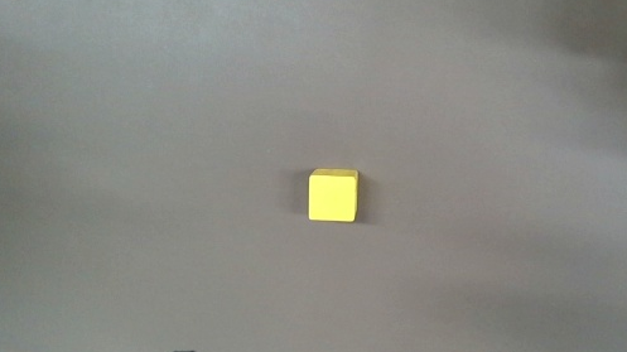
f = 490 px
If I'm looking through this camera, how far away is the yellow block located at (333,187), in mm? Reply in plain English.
The yellow block located at (333,187) is at a depth of 518 millimeters.
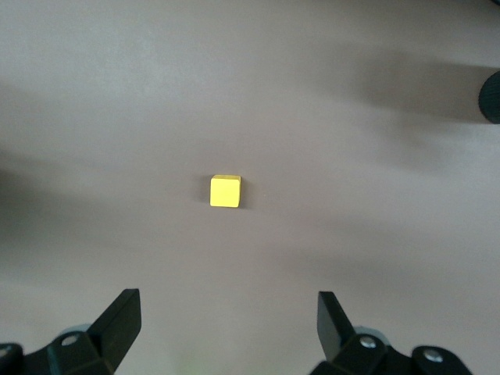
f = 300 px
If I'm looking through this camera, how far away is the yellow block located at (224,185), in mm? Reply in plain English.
The yellow block located at (224,185) is at a depth of 523 millimeters.
